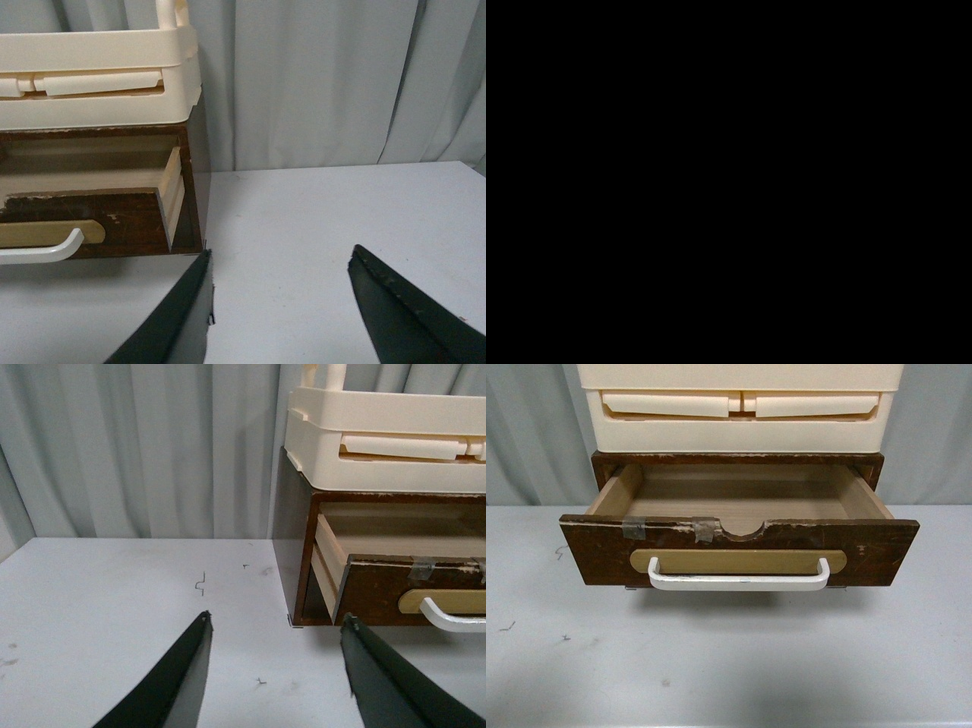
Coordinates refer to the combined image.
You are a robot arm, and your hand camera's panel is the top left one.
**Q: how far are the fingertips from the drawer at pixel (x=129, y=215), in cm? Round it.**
21 centimeters

